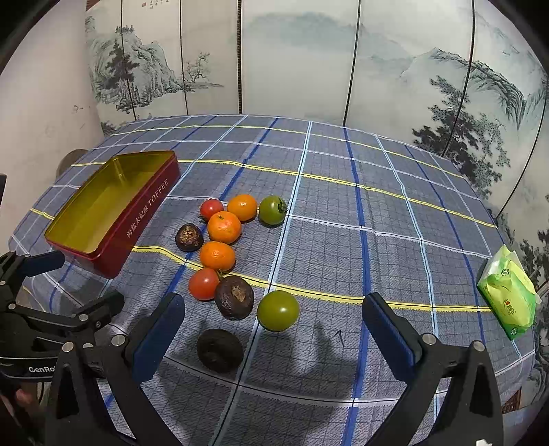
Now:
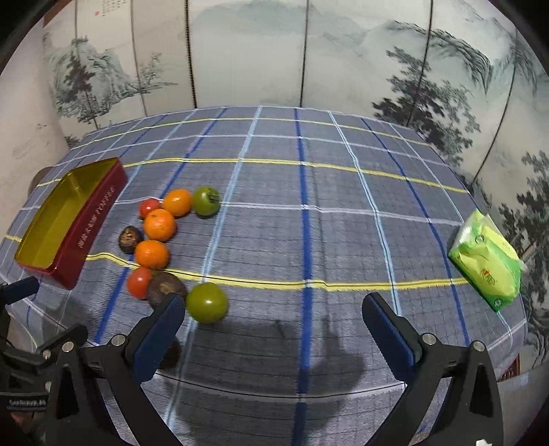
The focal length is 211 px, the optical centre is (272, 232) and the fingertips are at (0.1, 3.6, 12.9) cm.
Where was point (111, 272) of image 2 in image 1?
[165, 268]
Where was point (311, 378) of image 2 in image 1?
[365, 385]
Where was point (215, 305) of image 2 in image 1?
[289, 313]
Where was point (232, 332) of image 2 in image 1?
[296, 339]
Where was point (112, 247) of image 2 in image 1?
[166, 242]
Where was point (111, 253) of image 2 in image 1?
[166, 248]
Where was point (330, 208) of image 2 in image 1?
[384, 232]
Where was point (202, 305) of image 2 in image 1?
[276, 312]
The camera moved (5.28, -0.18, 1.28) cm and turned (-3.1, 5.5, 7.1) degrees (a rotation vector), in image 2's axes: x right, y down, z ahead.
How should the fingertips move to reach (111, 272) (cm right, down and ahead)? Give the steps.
Match in image 1: (165, 268)
Lens distortion: too large to triangulate
Estimated depth ≈ 18.9 cm
Right of the camera ≈ -18.8 cm
Down from the camera ≈ 4.6 cm
From the fingertips = (right, down, depth) - fingertips = (-18.8, 4.6, 18.9) - (0.1, 3.6, 12.9) = (-18.9, 1.0, 6.0) cm
If I closed now, would that point be between the fingertips? no
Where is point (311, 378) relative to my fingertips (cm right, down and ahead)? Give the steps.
Match in image 1: (365, 385)
Lens distortion: too large to triangulate
Estimated depth ≈ 14.3 cm
Right of the camera ≈ 3.2 cm
Down from the camera ≈ 12.2 cm
From the fingertips = (right, down, depth) - fingertips = (3.2, 12.2, 14.3) - (0.1, 3.6, 12.9) = (3.1, 8.6, 1.4) cm
If I closed now, would that point be between the fingertips? no
